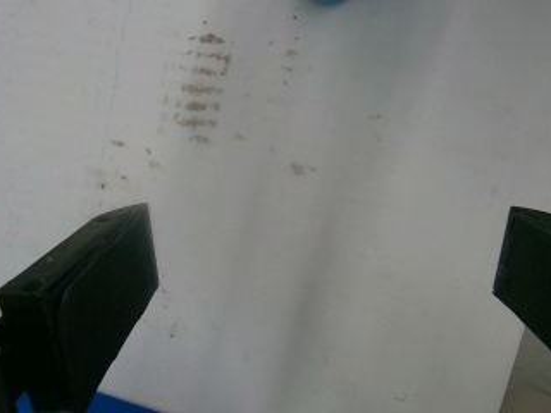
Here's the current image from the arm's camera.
Check if pixel (426, 117) is closer to camera than pixel (54, 81). Yes or no?
yes
Is pixel (376, 319) out past 20 inches from the camera? Yes or no?
no
What depth does the camera see pixel (420, 148) at? Give it in inches. A rough figure will do.
Pixel (420, 148) sits about 9 inches away.
